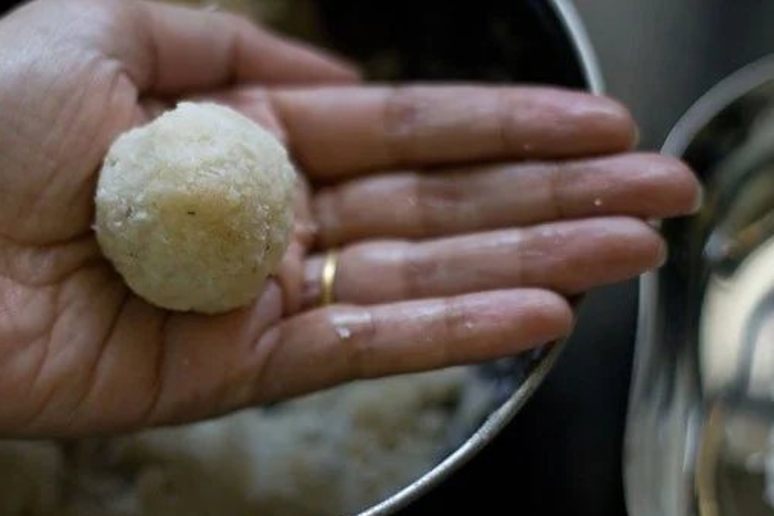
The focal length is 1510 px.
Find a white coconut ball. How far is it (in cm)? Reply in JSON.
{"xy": [196, 208], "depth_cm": 28.3}
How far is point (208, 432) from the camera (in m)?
0.332
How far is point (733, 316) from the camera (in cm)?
33.0
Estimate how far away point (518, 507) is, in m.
0.324
